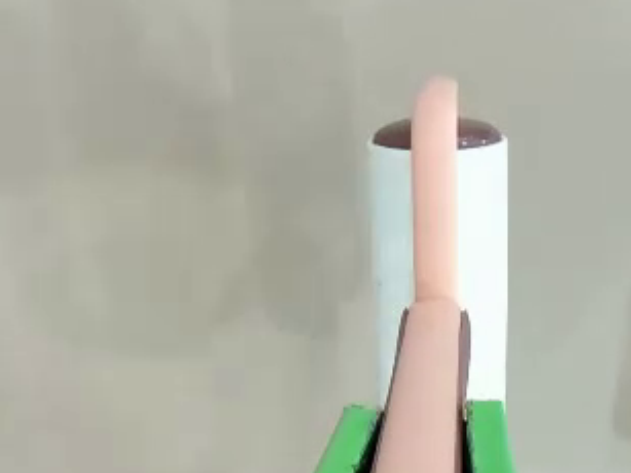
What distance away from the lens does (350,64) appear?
312mm

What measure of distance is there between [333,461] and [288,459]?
0.194 metres

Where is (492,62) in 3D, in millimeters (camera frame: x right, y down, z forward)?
(88, -88, 363)

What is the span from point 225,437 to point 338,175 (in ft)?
0.388

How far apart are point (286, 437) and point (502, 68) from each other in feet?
0.692

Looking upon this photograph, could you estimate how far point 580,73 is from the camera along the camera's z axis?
40.8 cm

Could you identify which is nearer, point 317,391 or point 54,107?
point 54,107

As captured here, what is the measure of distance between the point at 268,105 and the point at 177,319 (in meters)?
0.089

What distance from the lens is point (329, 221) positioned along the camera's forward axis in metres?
0.315

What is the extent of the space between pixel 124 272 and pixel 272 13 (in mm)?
114

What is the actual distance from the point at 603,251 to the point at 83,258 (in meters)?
0.324

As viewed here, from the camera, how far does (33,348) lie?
247 millimetres

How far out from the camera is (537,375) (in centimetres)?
42.0

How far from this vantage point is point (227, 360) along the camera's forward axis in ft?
0.966

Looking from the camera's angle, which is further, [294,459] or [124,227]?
[294,459]

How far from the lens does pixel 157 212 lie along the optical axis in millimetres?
268

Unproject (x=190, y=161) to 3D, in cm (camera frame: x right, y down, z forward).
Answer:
(-4.7, -2.8, 27.3)

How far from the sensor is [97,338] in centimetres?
26.1

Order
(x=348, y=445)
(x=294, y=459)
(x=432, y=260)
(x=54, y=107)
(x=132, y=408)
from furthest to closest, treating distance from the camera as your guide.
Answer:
(x=294, y=459), (x=132, y=408), (x=54, y=107), (x=432, y=260), (x=348, y=445)

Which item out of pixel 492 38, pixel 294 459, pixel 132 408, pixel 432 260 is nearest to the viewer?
pixel 432 260

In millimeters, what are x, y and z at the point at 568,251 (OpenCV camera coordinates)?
(148, 9, 421)

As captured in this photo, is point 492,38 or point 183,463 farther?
point 492,38

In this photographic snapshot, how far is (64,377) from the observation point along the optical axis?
0.835 ft
